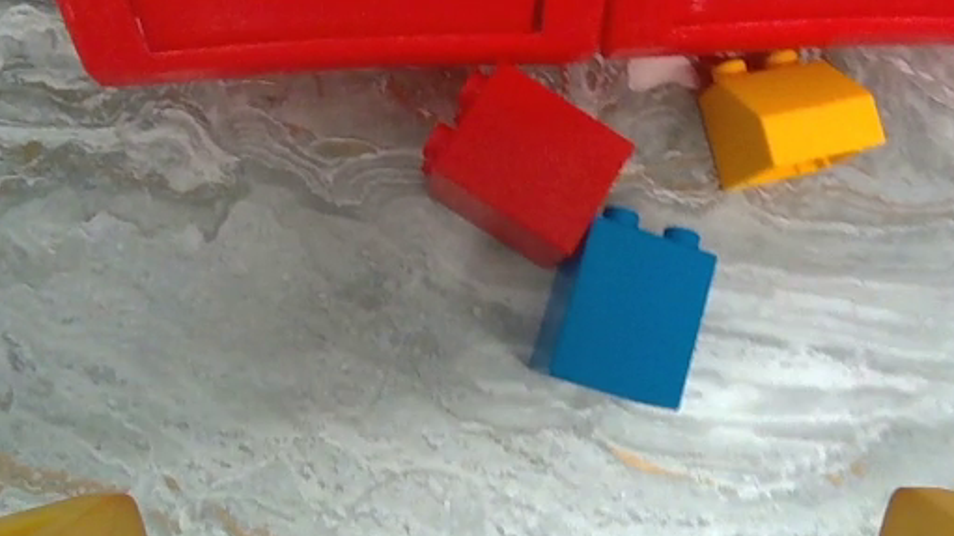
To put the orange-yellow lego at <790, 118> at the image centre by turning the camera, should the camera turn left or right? Right
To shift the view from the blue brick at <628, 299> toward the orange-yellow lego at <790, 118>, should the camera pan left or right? Right
